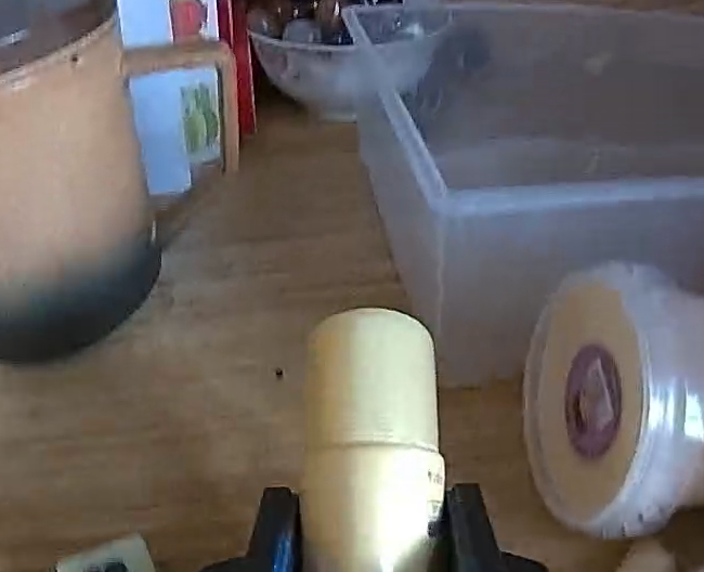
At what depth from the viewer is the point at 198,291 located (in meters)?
0.25

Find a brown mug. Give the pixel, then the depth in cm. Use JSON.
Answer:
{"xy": [9, 170], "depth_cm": 16.8}

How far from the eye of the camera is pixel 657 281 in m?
0.15

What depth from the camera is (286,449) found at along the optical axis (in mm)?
191

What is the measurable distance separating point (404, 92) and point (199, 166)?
104 mm

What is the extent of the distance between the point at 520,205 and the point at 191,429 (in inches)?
4.59

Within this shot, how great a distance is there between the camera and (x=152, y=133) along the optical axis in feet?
0.92

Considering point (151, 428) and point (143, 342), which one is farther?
point (143, 342)

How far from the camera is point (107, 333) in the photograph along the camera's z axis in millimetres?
223

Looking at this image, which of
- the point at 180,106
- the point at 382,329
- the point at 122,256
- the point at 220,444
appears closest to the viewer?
the point at 382,329

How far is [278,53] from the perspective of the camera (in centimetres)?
30.5

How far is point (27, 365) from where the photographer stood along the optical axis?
21.7 cm

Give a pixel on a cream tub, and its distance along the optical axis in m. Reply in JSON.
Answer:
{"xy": [659, 398], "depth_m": 0.128}

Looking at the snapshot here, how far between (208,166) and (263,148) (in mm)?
29

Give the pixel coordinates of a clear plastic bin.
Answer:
[539, 246]

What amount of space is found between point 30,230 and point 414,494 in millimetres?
142

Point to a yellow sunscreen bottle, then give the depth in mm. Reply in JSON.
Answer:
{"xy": [372, 398], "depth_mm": 105}

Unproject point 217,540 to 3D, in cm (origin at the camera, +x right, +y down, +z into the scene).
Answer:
(-3.7, 6.8, 16.8)

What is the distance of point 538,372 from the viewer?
185mm

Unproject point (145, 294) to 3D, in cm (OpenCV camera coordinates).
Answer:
(-7.4, 0.2, 23.3)

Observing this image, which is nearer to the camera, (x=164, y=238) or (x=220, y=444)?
(x=220, y=444)
